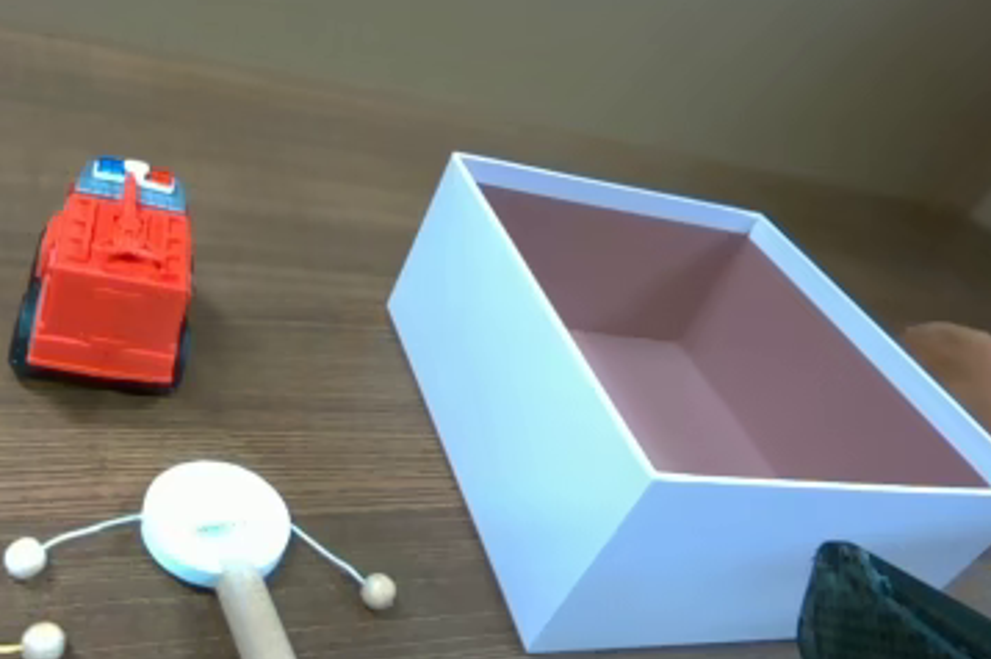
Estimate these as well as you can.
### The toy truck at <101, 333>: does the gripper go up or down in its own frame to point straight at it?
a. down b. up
a.

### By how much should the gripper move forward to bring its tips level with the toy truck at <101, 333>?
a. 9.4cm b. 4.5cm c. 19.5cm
c.

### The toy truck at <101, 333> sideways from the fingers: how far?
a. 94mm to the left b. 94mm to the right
a.

